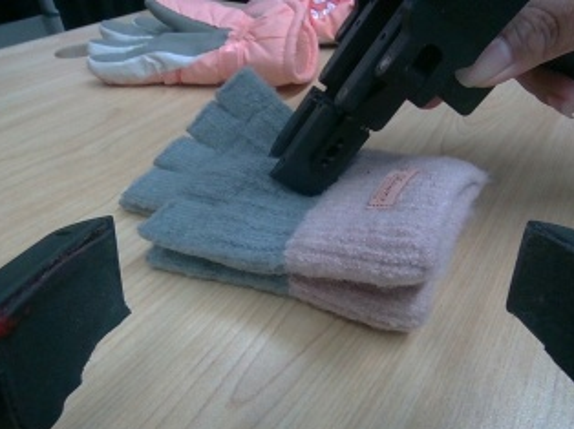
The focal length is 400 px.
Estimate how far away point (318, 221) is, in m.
0.151
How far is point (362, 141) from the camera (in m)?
0.159
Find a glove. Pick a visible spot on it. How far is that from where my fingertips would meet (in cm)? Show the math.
Where the fingertips would meet: pixel (311, 245), depth ~ 11.4 cm
Glove: pixel (205, 39), depth ~ 32.0 cm
Forward = object depth - fingertip depth = 32.0 - 11.4 = 20.6 cm
Right of the fingertips ~ -6.8 cm
Down from the fingertips ~ -15.4 cm
Total distance = sqrt(forward**2 + right**2 + down**2) = sqrt(20.6**2 + (-6.8)**2 + (-15.4)**2) = 26.6 cm
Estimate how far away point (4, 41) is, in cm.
132.1
